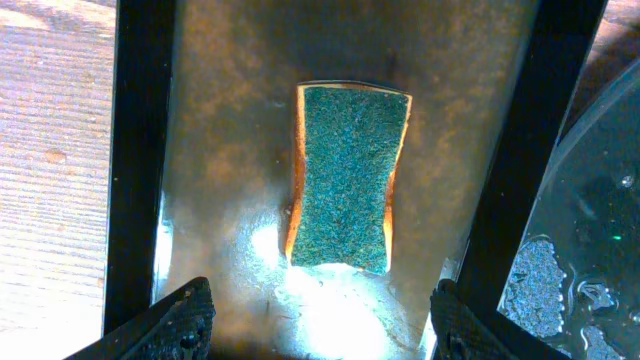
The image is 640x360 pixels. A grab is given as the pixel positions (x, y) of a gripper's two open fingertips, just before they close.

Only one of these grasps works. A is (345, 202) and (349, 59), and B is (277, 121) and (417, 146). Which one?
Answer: B

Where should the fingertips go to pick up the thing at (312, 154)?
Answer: [[276, 169], [407, 180]]

